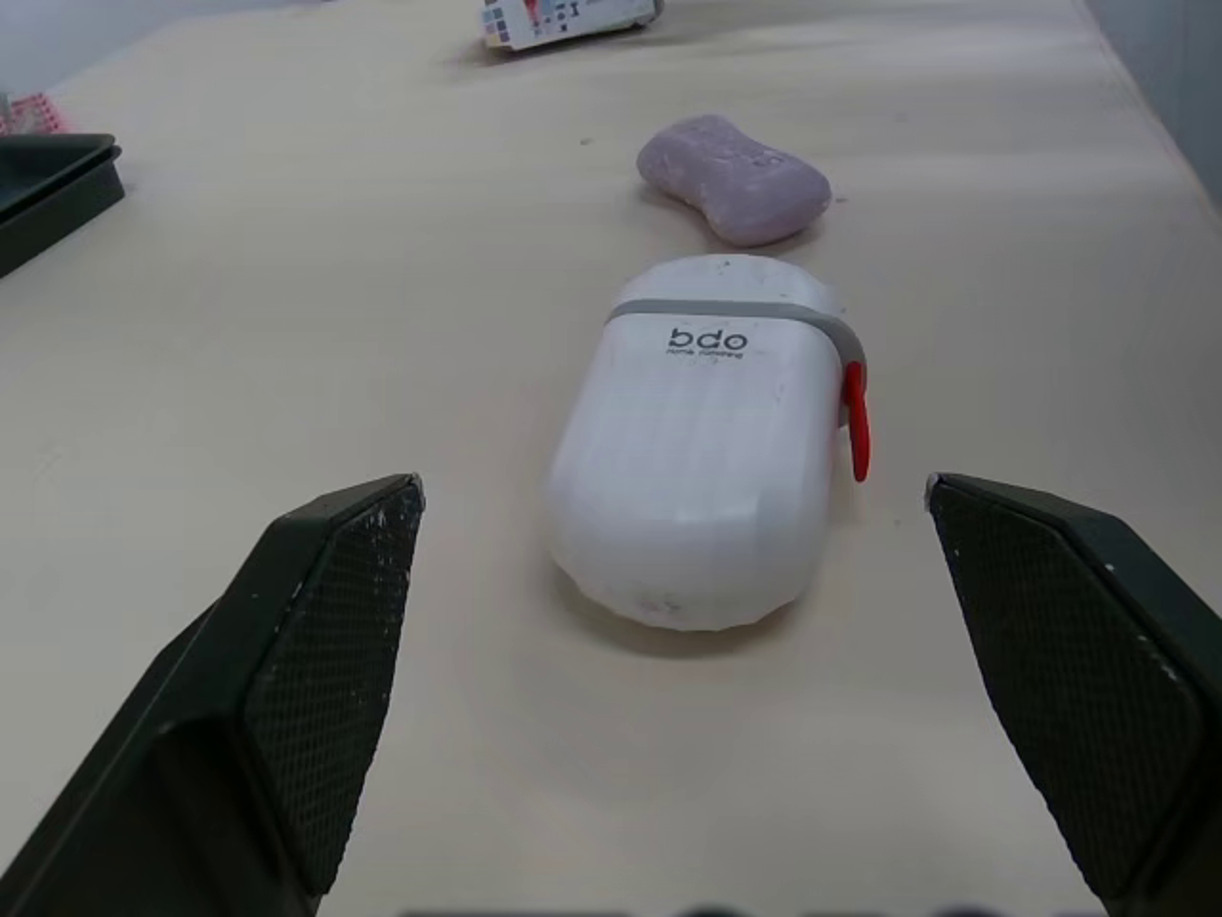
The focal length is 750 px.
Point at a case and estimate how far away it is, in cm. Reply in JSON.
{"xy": [709, 459], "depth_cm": 15.1}
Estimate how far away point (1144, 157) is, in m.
0.277
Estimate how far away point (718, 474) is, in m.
0.148
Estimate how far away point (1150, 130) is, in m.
0.291
